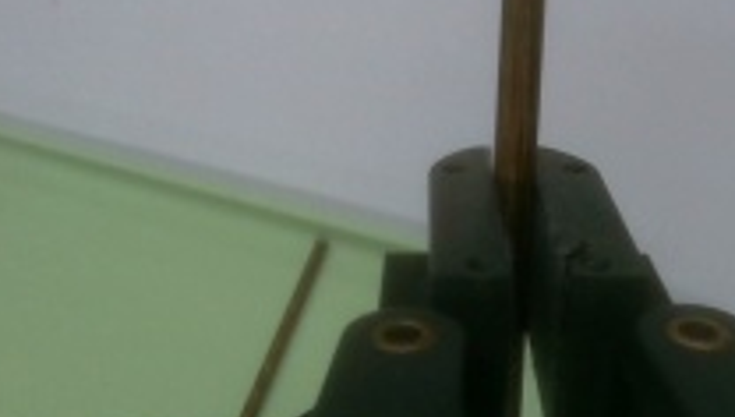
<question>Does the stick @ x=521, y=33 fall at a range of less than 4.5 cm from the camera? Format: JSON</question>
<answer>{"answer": false}</answer>
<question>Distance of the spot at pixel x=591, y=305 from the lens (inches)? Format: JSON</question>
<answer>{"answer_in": 2.9}</answer>
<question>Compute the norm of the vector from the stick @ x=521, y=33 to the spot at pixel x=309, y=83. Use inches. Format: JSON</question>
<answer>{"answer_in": 8.1}</answer>
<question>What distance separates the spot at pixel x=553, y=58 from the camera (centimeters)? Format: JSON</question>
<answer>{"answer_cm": 25.6}</answer>
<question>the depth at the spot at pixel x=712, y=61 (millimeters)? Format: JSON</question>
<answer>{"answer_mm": 235}</answer>
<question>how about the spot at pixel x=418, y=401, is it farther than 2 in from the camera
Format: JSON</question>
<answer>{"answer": true}</answer>
